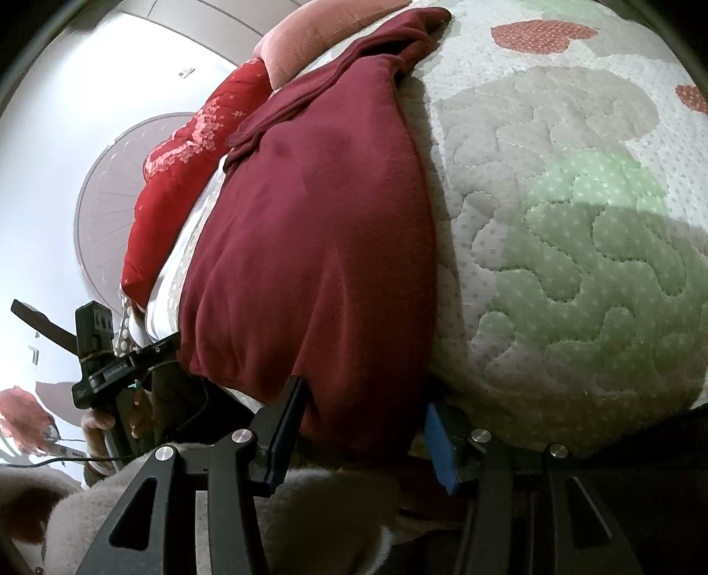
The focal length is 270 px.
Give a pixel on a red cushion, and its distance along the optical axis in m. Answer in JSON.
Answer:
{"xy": [186, 168], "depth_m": 0.508}

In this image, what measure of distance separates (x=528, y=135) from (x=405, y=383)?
0.381ft

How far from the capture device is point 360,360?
10.3 cm

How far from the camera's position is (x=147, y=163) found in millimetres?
557

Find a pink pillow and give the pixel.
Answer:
(319, 40)

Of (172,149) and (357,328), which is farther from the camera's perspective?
(172,149)

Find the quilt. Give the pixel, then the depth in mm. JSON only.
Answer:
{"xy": [575, 230], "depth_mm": 62}

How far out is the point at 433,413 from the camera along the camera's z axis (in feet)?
0.306

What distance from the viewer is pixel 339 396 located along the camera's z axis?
0.108 m

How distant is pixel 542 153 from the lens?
0.072 meters

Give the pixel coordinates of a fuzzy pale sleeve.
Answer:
[79, 519]

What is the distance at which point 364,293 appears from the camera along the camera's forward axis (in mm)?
103

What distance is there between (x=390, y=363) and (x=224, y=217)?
0.270 metres

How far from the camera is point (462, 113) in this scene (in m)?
0.103

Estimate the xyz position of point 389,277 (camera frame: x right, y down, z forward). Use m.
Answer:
(0.012, -0.013, 0.101)

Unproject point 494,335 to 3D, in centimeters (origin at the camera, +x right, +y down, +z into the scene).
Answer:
(4.7, 0.7, 8.4)

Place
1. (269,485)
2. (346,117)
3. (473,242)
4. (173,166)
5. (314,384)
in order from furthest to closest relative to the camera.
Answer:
(173,166) → (346,117) → (314,384) → (473,242) → (269,485)

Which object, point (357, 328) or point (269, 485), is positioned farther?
point (357, 328)

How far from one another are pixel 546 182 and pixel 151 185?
786mm

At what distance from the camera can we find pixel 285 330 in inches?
5.51

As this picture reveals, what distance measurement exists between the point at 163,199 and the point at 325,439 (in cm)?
68.0
